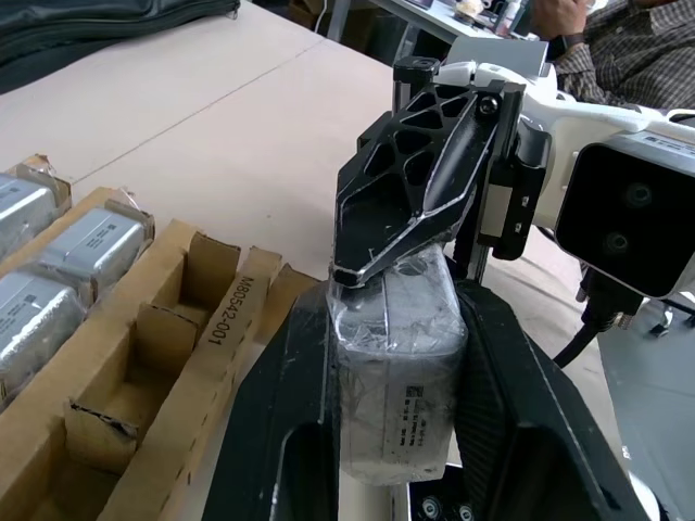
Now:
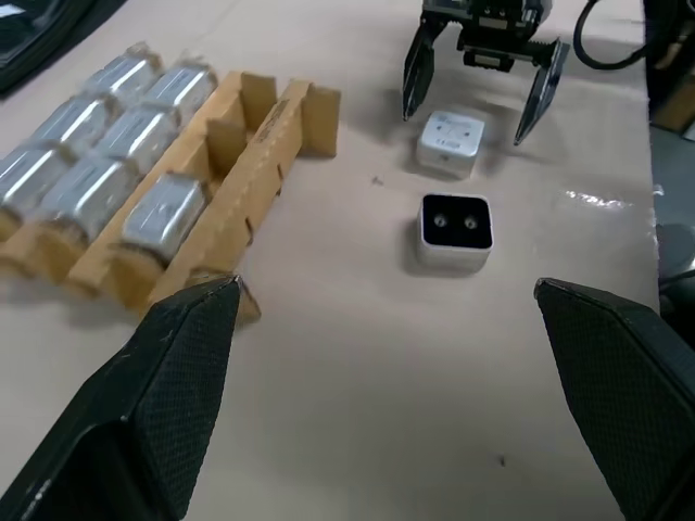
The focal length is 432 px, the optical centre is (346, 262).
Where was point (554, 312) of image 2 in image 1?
on the gripper
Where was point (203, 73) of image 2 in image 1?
[140, 225]
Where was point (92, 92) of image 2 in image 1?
out of view
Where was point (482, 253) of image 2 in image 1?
out of view
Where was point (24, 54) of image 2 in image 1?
out of view
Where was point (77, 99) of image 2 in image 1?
out of view
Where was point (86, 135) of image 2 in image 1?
out of view
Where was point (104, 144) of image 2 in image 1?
out of view
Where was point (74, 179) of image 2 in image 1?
out of view
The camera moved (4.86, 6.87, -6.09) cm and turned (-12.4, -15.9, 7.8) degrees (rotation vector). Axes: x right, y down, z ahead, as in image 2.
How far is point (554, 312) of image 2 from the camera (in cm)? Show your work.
In image 1: it moves with the camera, so can't triangulate
Estimated depth ≈ 9.5 cm
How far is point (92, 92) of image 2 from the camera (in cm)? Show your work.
In image 1: out of view, so can't triangulate
Estimated depth ≈ 26.1 cm
